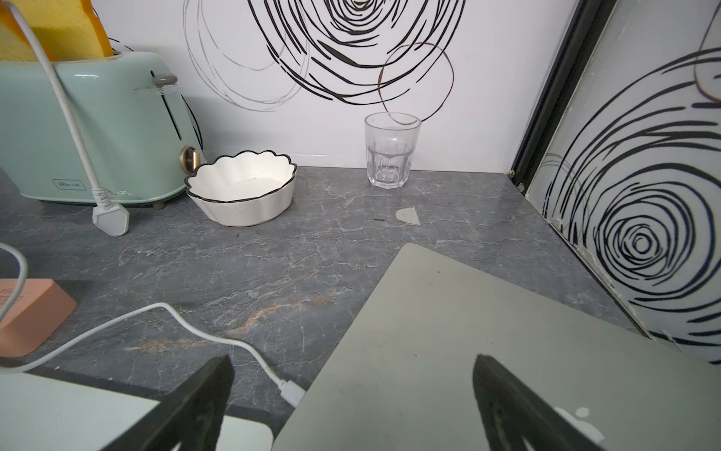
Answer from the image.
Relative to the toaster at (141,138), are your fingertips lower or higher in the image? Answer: Lower.
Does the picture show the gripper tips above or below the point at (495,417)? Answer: Above.
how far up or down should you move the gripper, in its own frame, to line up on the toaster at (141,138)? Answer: Up: 0.039 m.
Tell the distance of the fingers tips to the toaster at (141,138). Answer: About 0.359 m.
